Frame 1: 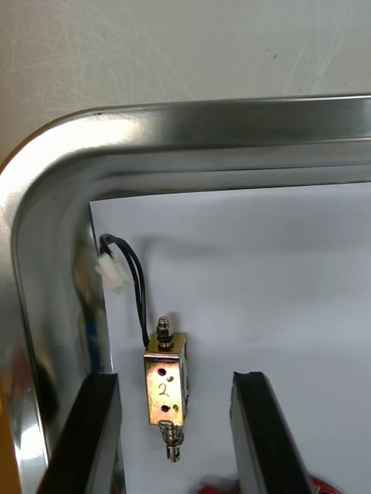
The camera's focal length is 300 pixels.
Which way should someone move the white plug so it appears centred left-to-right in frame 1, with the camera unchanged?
Right

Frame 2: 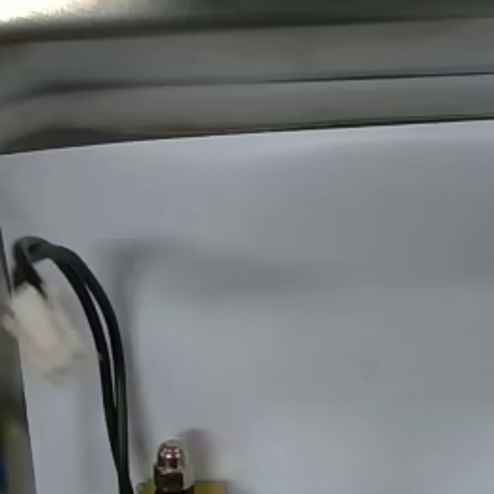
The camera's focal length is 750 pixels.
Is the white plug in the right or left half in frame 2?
Left

